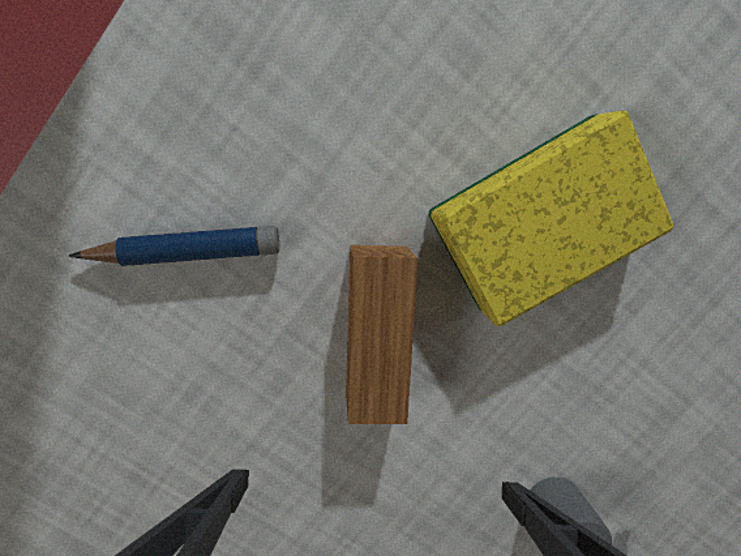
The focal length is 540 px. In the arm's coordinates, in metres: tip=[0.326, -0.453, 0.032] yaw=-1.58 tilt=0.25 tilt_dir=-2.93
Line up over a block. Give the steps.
Block: pixel (380, 333)
Going straight down, the gripper lands at: (357, 360)
Error right in the image: about 0.009 m
Error up in the image: about 0.013 m
Image right, in the arm's axes = (cos(yaw), sin(yaw)) = (cos(-1.58), sin(-1.58)) = (-0.009, -1.000)
Image up, in the arm's axes = (-sin(yaw), cos(yaw)) = (1.000, -0.009)
Move = error right * image right + error up * image up = 0.009 * (-0.009, -1.000) + 0.013 * (1.000, -0.009) = (0.013, -0.009) m
New position = tip + move = (0.326, -0.453) + (0.013, -0.009) = (0.339, -0.462) m
Distance to move = sqrt(0.013^2 + (-0.009)^2) = 0.016 m
Lined up to begin with (within 0.02 m)? 0.016 < 0.02, so yes
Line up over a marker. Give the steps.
Marker: pixel (185, 247)
Going straight down, the gripper lands at: (357, 360)
Error right in the image: about -0.075 m
Error up in the image: about 0.042 m
Image right, in the arm's axes = (cos(yaw), sin(yaw)) = (cos(-1.58), sin(-1.58)) = (-0.009, -1.000)
Image up, in the arm's axes = (-sin(yaw), cos(yaw)) = (1.000, -0.009)
Move = error right * image right + error up * image up = -0.075 * (-0.009, -1.000) + 0.042 * (1.000, -0.009) = (0.043, 0.075) m
New position = tip + move = (0.326, -0.453) + (0.043, 0.075) = (0.369, -0.378) m
Distance to move = sqrt(0.043^2 + 0.075^2) = 0.086 m
Lined up to begin with (within 0.02 m)? 0.086 >= 0.02, so no
